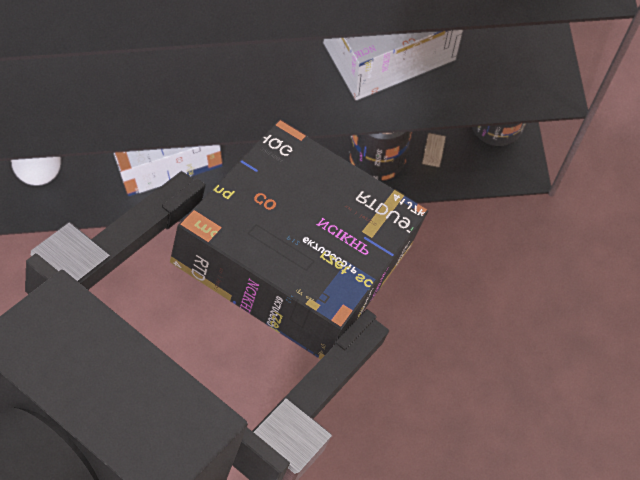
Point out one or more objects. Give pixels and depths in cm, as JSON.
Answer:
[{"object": "box", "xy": [297, 238], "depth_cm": 44.8}]

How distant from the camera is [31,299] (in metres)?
0.39

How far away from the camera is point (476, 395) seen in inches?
48.52

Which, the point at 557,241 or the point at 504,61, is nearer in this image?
the point at 504,61

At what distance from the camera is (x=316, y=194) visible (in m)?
0.47

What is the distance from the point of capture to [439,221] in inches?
51.88

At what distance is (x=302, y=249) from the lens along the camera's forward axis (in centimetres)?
44.5

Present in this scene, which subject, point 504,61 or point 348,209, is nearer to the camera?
point 348,209

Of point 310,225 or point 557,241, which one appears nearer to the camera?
point 310,225

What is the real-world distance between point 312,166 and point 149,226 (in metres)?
0.08

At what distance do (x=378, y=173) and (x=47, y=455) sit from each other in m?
0.98

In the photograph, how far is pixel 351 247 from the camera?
17.78 inches

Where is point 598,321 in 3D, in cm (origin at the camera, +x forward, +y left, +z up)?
(127.1, -32.5, -9.5)

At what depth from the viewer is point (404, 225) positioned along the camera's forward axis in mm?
466

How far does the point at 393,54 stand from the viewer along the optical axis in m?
1.11

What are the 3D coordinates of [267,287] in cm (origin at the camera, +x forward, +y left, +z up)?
(43.4, 2.1, -1.9)

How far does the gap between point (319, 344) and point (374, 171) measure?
0.88 metres

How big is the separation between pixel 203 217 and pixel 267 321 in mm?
50
